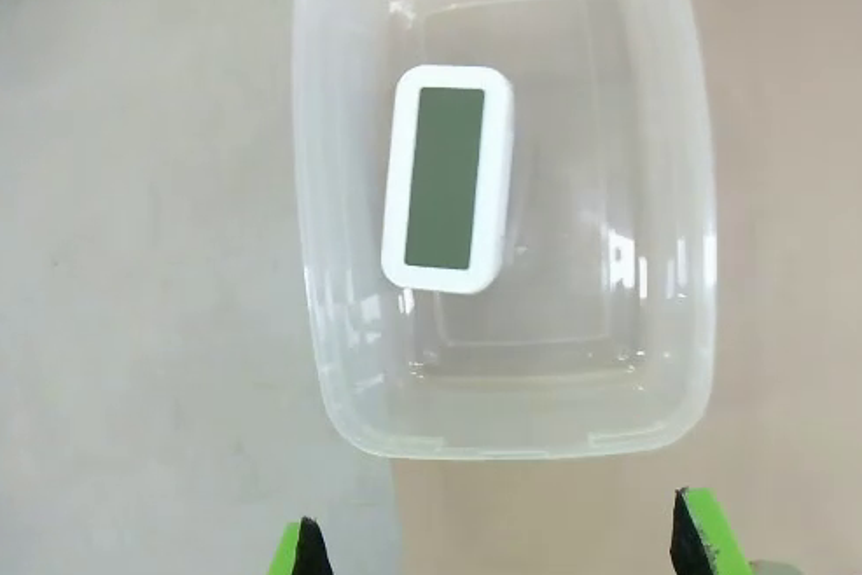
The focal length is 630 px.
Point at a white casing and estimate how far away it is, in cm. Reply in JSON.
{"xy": [493, 175], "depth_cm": 36.2}
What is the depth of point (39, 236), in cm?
148.9
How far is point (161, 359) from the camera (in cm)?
146.5
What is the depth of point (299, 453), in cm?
143.2
